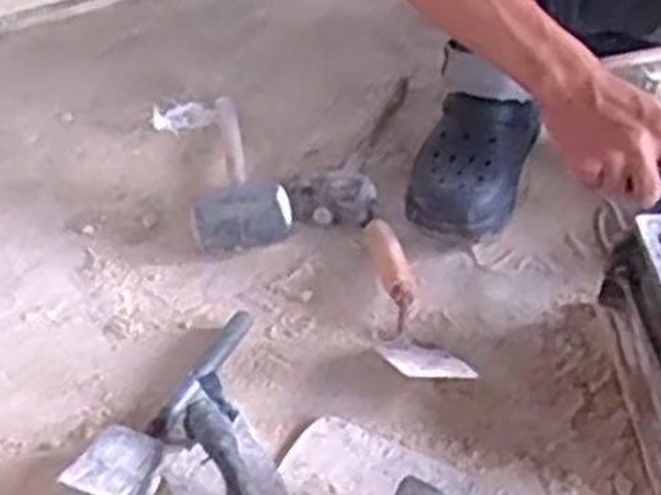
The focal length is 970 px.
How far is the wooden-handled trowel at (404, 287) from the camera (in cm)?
94.1
